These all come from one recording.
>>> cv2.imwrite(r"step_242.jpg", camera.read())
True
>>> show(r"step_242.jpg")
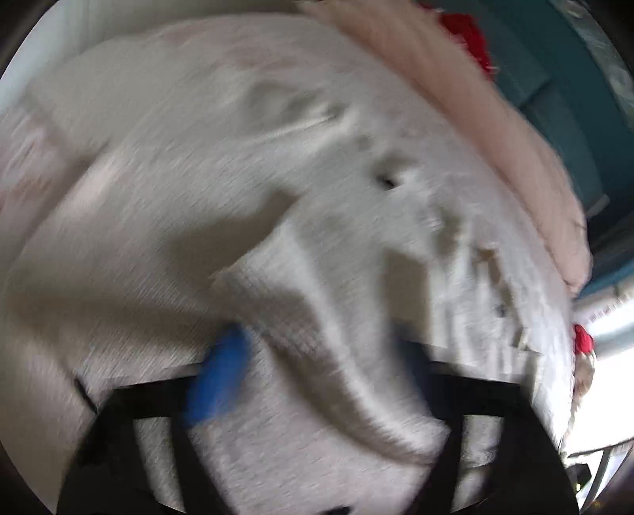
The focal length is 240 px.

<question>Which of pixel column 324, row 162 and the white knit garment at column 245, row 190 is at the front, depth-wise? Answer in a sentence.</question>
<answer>Measured from the camera, the closer of pixel column 324, row 162 and the white knit garment at column 245, row 190 is the white knit garment at column 245, row 190.</answer>
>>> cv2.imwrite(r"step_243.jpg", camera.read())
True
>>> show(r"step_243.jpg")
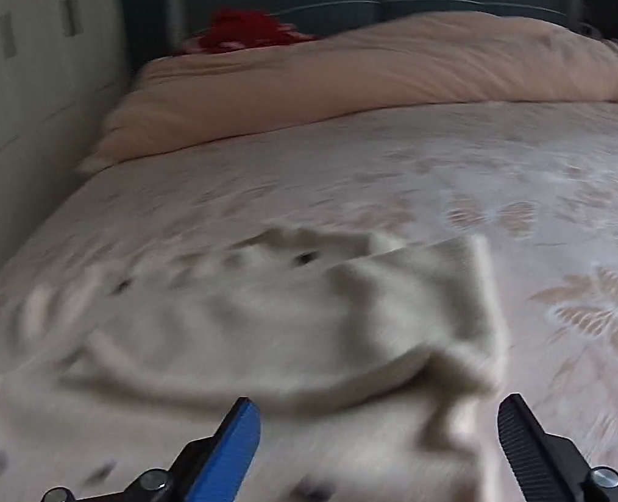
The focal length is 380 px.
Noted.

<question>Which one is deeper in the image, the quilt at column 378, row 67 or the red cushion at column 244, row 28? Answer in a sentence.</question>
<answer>Between the red cushion at column 244, row 28 and the quilt at column 378, row 67, the greater distance from the camera belongs to the red cushion.</answer>
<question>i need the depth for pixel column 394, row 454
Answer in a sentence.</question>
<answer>Relative to the camera, pixel column 394, row 454 sits at a depth of 21.4 centimetres.</answer>
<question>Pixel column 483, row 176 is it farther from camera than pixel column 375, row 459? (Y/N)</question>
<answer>Y</answer>
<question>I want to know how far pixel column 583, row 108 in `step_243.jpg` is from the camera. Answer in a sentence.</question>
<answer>Pixel column 583, row 108 in `step_243.jpg` is at a depth of 84.4 centimetres.</answer>
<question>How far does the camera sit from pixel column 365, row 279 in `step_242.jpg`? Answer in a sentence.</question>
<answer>The photo places pixel column 365, row 279 in `step_242.jpg` at a depth of 17.7 centimetres.</answer>
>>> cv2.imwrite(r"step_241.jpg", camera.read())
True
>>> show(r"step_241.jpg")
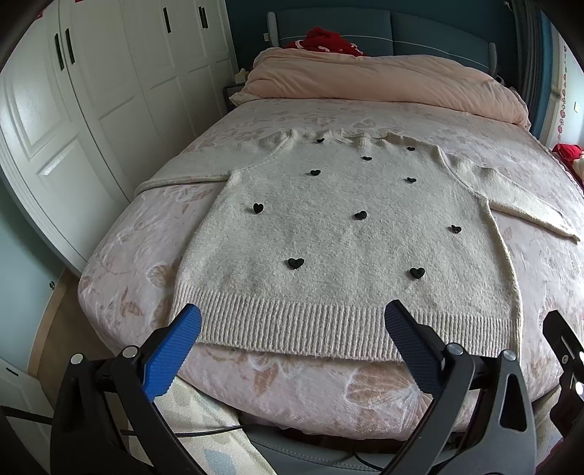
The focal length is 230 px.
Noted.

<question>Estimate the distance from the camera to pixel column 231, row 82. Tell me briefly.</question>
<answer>Pixel column 231, row 82 is at a depth of 163.3 centimetres.</answer>
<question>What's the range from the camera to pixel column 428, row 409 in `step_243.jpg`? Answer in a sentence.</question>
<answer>Relative to the camera, pixel column 428, row 409 in `step_243.jpg` sits at a depth of 23.2 centimetres.</answer>
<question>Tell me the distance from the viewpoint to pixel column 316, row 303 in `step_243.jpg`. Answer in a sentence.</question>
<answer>The scene depth at pixel column 316, row 303 in `step_243.jpg` is 34.8 centimetres.</answer>
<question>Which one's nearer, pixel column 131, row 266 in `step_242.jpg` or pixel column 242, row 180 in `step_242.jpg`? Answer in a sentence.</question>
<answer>Between pixel column 131, row 266 in `step_242.jpg` and pixel column 242, row 180 in `step_242.jpg`, the one more in the foreground is pixel column 131, row 266 in `step_242.jpg`.</answer>
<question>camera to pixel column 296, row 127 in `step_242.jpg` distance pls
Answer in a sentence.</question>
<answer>The scene depth at pixel column 296, row 127 in `step_242.jpg` is 20.6 centimetres.</answer>
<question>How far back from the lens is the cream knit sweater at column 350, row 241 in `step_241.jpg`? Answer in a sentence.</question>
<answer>Looking through the camera, the cream knit sweater at column 350, row 241 in `step_241.jpg` is about 30.0 centimetres away.</answer>
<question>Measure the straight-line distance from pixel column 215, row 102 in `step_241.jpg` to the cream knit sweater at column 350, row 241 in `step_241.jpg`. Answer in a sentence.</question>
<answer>The actual distance between pixel column 215, row 102 in `step_241.jpg` and the cream knit sweater at column 350, row 241 in `step_241.jpg` is close to 178.8 centimetres.</answer>
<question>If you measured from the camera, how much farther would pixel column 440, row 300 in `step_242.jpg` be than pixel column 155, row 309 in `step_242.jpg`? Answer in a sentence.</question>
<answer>The distance from the camera to pixel column 440, row 300 in `step_242.jpg` exceeds that to pixel column 155, row 309 in `step_242.jpg` by 10.2 centimetres.</answer>
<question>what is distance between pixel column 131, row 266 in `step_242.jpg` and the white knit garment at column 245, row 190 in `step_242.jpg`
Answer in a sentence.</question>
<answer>Between pixel column 131, row 266 in `step_242.jpg` and the white knit garment at column 245, row 190 in `step_242.jpg`, the distance is 9.0 centimetres.</answer>
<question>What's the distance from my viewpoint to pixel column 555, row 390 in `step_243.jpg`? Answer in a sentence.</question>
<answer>Pixel column 555, row 390 in `step_243.jpg` lies at roughly 21.8 centimetres from the camera.</answer>
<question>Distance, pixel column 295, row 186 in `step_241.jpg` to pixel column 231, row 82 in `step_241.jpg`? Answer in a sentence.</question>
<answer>The real-world distance between pixel column 295, row 186 in `step_241.jpg` and pixel column 231, row 82 in `step_241.jpg` is approximately 189.3 centimetres.</answer>
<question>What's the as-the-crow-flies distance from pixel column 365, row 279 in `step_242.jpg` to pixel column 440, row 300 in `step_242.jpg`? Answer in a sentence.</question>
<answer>The Euclidean distance from pixel column 365, row 279 in `step_242.jpg` to pixel column 440, row 300 in `step_242.jpg` measures 9.2 centimetres.</answer>
